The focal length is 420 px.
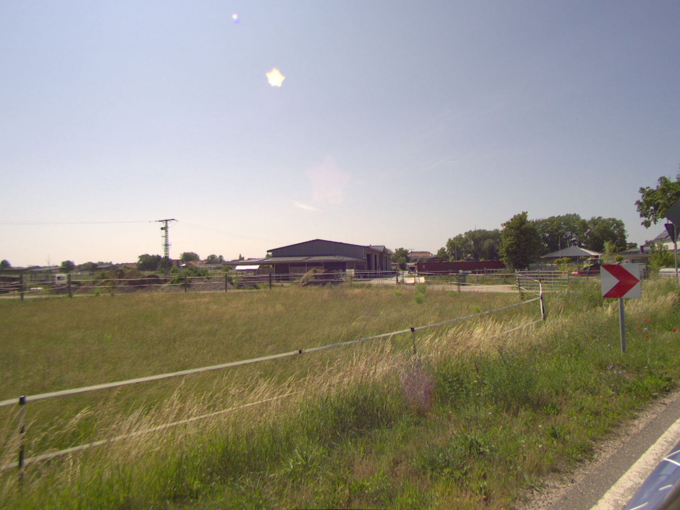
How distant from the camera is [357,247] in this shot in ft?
237

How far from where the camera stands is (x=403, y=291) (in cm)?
2878

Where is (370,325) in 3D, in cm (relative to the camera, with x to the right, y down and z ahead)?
(108, 242, 1502)

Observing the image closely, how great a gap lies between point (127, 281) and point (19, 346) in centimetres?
3530

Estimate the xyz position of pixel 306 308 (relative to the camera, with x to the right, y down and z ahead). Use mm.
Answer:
(-1793, 2753, 22614)

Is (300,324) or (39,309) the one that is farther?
(39,309)

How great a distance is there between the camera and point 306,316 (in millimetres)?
19802

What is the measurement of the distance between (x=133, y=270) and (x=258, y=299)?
87.6 feet

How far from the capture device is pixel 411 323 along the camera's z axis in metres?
15.6

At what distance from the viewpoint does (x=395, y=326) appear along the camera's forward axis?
14.9 m

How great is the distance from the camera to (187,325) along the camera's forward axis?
55.6ft

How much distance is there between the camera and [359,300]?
2535cm

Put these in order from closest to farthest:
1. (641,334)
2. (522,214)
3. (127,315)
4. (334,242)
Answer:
(641,334)
(127,315)
(522,214)
(334,242)

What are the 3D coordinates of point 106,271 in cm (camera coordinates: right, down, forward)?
(-2671, 182, 4823)

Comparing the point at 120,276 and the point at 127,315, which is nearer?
the point at 127,315

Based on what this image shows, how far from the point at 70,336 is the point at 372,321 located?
11.1 meters

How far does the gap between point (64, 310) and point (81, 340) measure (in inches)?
483

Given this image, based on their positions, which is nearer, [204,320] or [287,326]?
[287,326]

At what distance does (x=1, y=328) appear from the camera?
1891 centimetres

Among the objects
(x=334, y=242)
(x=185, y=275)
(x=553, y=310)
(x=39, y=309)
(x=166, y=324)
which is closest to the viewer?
(x=553, y=310)

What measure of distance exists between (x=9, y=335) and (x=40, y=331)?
115 cm

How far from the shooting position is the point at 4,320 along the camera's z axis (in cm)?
2181

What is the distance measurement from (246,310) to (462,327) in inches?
486
